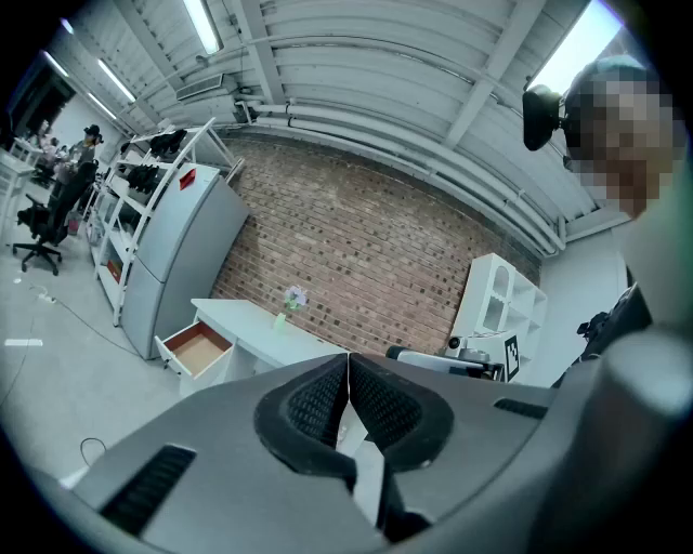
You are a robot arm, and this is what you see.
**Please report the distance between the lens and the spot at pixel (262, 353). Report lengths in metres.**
0.74

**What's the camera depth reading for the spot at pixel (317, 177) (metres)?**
1.59

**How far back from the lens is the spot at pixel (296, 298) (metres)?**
1.05

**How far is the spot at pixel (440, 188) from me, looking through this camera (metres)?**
1.61

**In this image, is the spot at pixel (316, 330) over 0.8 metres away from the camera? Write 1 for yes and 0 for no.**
1

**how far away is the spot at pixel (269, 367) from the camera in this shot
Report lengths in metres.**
1.04

